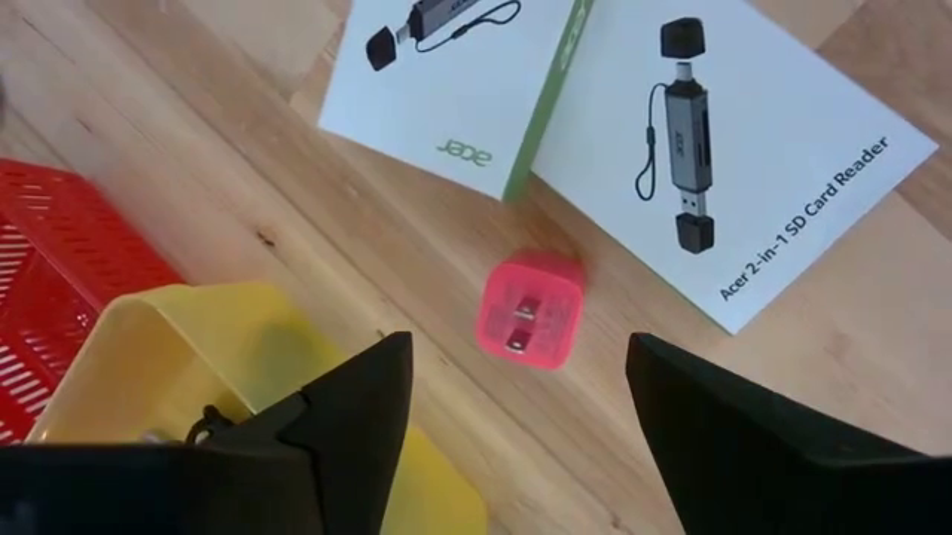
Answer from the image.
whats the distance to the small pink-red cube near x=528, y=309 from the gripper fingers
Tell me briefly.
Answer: The distance from the fingertips to the small pink-red cube near x=528, y=309 is 5.5 centimetres.
